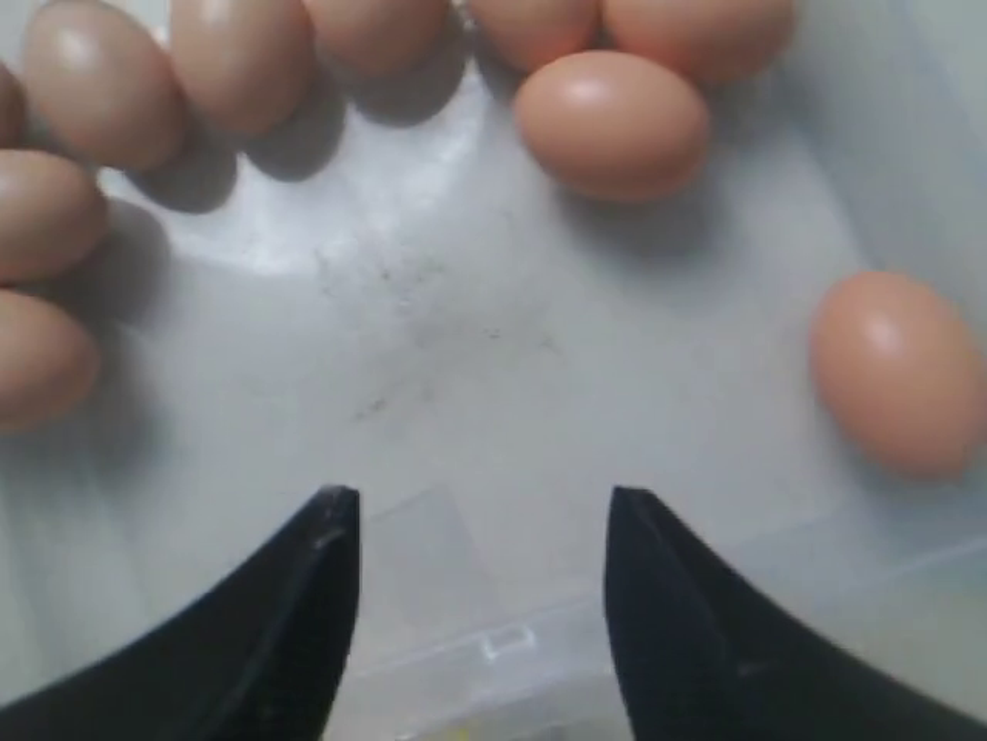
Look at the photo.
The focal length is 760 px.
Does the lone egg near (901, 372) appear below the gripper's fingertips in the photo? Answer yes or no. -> no
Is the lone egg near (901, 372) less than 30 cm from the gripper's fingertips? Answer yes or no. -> yes
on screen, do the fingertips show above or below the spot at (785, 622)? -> above
